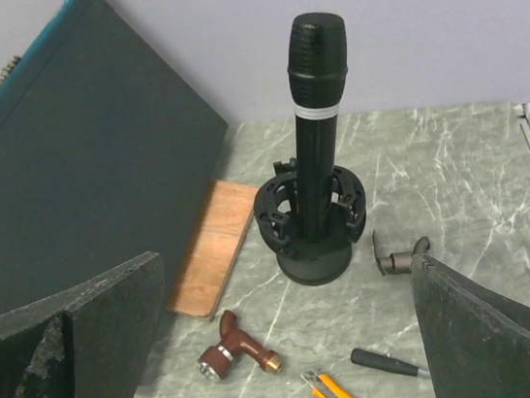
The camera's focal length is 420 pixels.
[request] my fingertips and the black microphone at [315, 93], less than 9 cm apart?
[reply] no
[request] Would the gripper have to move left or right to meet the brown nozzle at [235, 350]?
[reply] left
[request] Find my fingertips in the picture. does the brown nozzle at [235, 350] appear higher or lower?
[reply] lower
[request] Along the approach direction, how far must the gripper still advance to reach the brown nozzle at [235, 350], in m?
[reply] ~0.123 m
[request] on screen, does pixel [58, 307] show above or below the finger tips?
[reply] below
